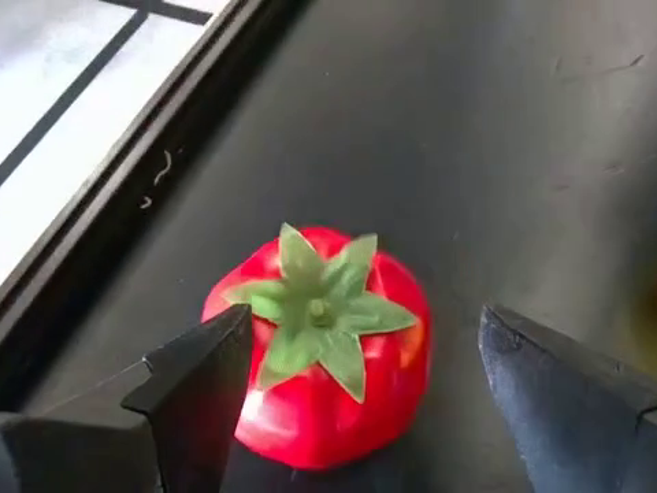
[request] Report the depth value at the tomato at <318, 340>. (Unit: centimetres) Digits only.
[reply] 11.4
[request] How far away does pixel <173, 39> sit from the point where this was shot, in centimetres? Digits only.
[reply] 162.4
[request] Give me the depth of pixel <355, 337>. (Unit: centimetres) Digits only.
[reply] 11.3
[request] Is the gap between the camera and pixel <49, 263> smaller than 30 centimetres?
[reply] Yep.
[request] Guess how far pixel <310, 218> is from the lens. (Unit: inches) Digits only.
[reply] 7.7
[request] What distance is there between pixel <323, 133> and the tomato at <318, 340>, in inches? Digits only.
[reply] 5.1
